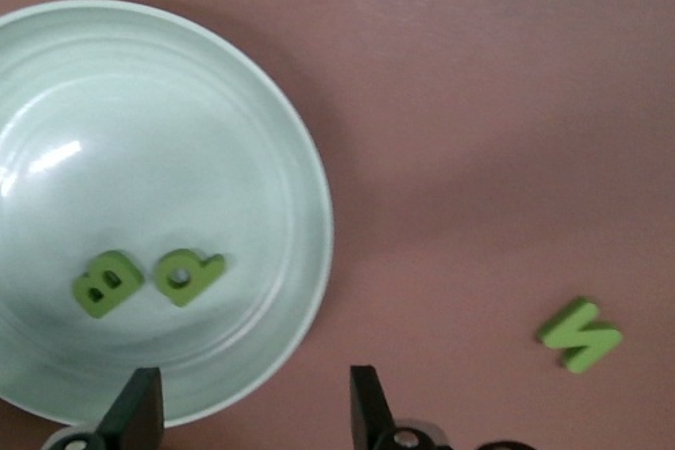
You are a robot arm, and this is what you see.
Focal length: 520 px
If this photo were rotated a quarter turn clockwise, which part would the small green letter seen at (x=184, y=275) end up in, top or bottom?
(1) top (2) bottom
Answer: (1)
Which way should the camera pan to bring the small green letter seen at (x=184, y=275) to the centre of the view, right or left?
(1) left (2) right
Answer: (1)
